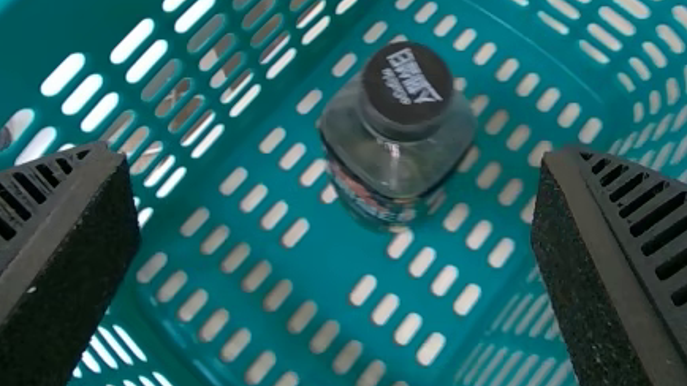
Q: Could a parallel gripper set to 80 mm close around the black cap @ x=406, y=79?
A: Yes
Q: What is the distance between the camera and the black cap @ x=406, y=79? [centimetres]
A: 25.3
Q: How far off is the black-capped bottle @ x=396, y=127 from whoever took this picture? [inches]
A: 9.7
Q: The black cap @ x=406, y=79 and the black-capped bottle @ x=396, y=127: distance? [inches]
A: 0.8
